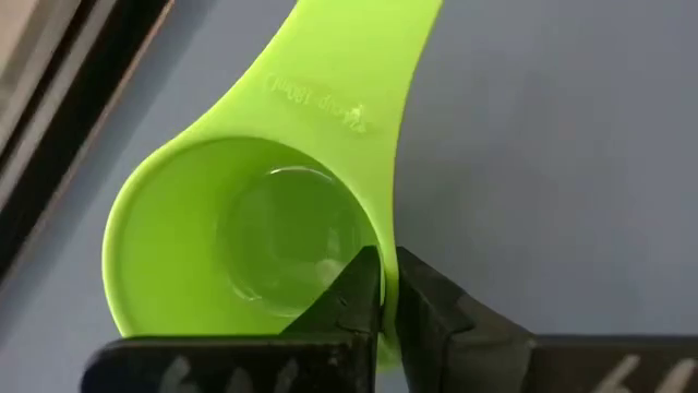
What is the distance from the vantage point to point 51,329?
6.58 inches

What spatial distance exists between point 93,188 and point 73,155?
0.02 meters

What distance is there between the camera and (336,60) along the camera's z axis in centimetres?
8.3

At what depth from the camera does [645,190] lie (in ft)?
0.37

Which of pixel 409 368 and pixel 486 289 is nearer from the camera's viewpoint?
pixel 409 368

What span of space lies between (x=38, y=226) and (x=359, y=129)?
17.0 centimetres

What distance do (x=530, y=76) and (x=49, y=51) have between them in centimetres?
17.7

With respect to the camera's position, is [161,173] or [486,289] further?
[486,289]

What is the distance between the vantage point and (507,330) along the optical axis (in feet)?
0.19

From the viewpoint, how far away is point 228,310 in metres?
0.12

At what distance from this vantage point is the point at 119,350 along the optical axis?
0.115ft

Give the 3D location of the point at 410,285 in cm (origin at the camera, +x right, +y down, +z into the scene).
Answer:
(1.3, 1.9, 7.8)

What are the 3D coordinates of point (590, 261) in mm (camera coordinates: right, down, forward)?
(81, 21, 118)

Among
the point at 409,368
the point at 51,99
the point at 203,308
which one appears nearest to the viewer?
the point at 409,368

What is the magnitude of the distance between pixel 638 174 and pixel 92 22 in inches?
7.99

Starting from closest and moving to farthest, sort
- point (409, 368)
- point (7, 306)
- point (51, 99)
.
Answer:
1. point (409, 368)
2. point (51, 99)
3. point (7, 306)

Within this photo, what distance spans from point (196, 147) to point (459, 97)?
86mm

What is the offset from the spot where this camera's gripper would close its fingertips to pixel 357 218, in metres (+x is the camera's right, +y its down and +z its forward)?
(-0.008, -0.012, 0.013)

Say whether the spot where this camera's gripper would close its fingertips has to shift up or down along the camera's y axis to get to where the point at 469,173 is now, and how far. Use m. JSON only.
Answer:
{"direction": "up", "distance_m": 0.028}

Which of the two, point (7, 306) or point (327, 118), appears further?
point (7, 306)

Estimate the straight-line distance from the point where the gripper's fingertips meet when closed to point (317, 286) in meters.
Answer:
0.03

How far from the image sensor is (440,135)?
124mm

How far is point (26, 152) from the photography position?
0.479 ft

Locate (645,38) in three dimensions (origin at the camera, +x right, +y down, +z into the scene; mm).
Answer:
(92, -51, 110)

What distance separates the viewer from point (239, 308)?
0.12 metres

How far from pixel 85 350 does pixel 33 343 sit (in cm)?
3.0

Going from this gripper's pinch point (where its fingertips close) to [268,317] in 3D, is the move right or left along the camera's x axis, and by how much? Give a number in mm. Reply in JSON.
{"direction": "left", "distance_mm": 40}
